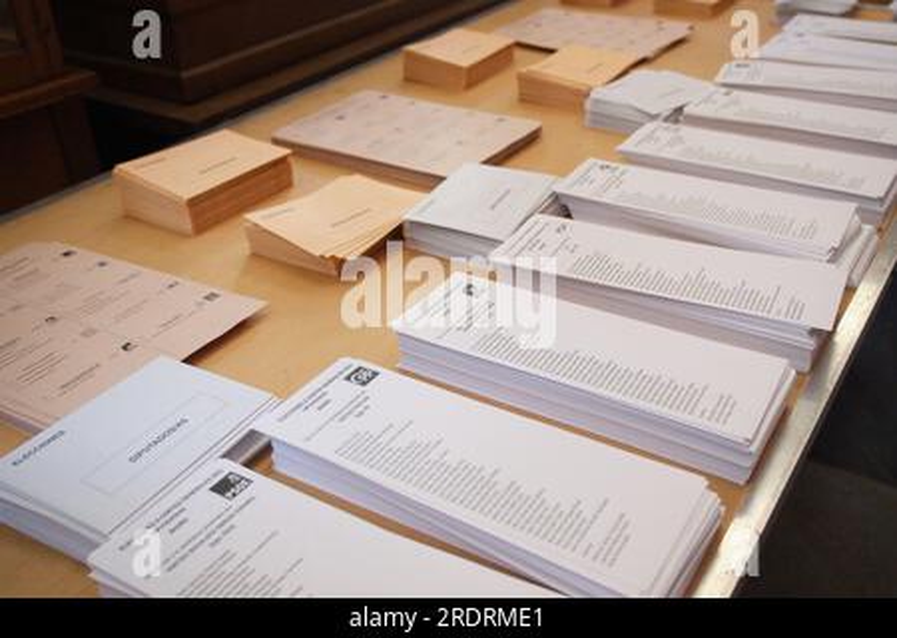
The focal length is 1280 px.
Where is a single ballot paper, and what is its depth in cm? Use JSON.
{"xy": [276, 551], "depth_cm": 69.0}
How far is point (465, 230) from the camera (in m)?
0.981
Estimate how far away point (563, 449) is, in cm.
74.3
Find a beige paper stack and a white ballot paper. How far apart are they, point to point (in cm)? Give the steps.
Beige paper stack: pixel (329, 224), depth ≈ 101.7 cm
White ballot paper: pixel (497, 483), depth ≈ 72.1 cm
Gap in the image plane ≈ 20.7 cm
Depth gap = 101.7 - 72.1 = 29.6 cm
Distance = √(gap in the image plane² + depth gap²) = √(20.7² + 29.6²) = 36.1 cm
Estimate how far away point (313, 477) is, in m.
0.762
